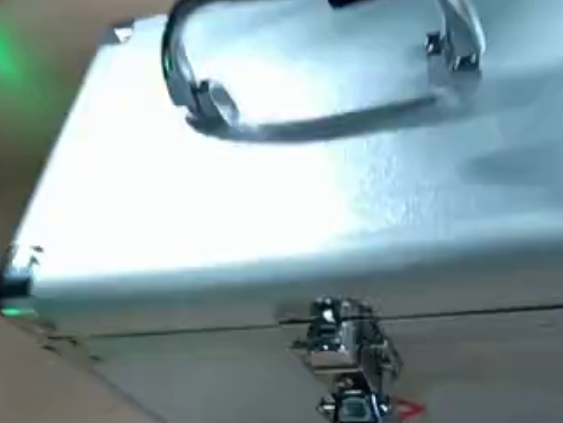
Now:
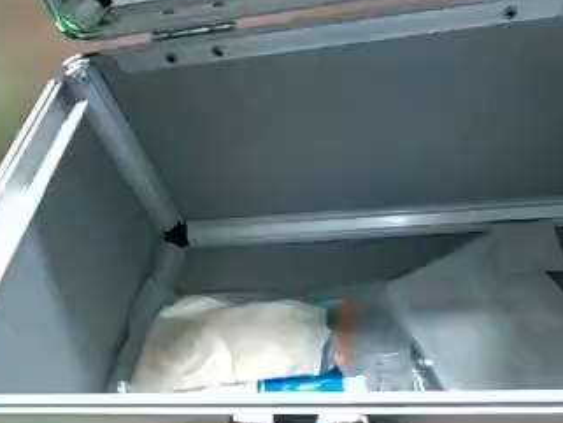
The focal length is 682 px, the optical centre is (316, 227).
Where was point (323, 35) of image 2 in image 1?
hidden
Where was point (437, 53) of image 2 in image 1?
hidden
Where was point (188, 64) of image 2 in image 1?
hidden
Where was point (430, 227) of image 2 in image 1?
hidden
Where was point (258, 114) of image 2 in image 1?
hidden
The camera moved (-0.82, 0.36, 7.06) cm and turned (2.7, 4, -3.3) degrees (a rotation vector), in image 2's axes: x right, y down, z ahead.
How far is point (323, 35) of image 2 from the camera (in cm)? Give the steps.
Same point in image 1: hidden, so can't triangulate
Depth by eye ≈ 25.9 cm
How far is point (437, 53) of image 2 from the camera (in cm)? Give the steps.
Same point in image 1: hidden, so can't triangulate
Depth by eye ≈ 25.8 cm
